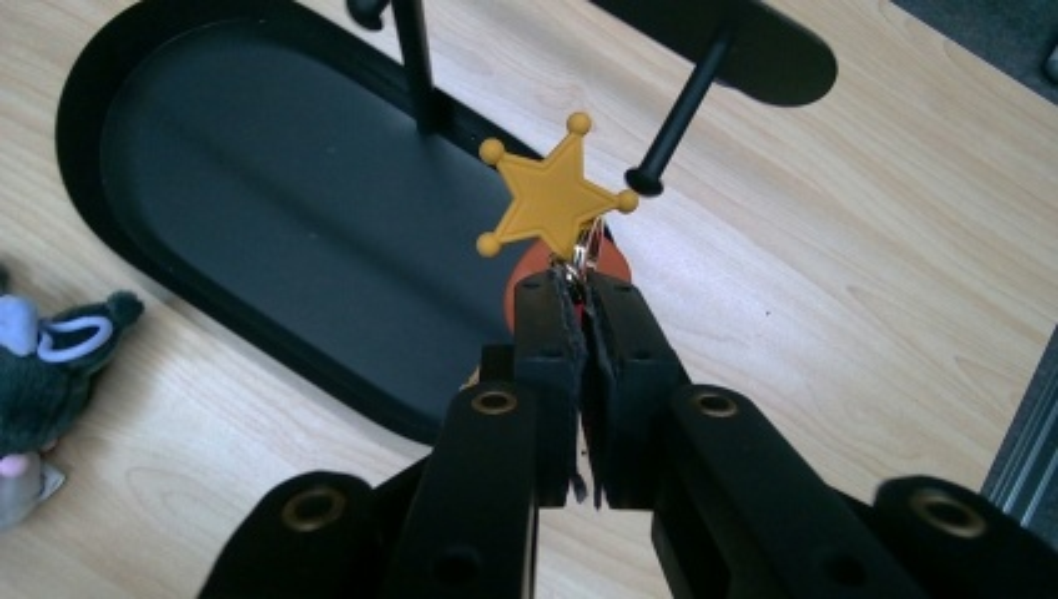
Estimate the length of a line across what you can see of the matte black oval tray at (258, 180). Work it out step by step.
Real size: about 24.0 cm
Edges: (88, 48), (500, 317)
Apparent size = sqrt((500 - 88)^2 + (317 - 48)^2) = 492 px
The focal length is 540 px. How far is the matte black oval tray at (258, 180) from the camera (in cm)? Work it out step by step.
Distance from the camera = focal length * real size / apparent size = 540 * 24.0 / 492 = 26.3 cm
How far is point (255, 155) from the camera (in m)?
0.287
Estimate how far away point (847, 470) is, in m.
0.301
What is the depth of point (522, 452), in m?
0.065
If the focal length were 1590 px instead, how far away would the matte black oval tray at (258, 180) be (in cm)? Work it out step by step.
Distance from the camera = focal length * real size / apparent size = 1590 * 24.0 / 492 = 77.6 cm
